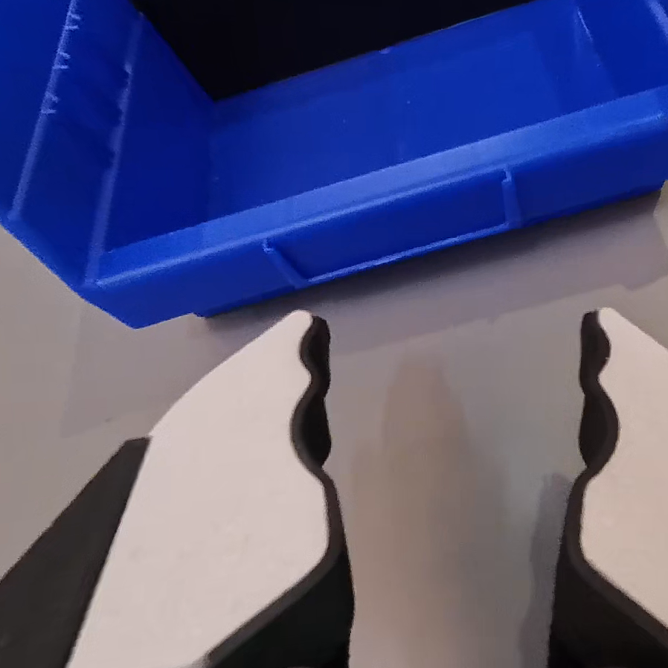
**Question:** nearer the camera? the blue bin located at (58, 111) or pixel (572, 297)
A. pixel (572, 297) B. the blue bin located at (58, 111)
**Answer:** A

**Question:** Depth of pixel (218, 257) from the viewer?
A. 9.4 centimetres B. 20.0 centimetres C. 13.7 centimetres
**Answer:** B

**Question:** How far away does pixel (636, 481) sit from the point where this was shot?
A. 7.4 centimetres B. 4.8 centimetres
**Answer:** A

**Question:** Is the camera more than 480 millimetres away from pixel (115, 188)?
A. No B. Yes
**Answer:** A

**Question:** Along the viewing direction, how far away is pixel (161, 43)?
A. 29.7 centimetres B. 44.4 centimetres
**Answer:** A

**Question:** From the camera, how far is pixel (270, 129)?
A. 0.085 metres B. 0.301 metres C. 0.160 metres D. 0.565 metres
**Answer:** B

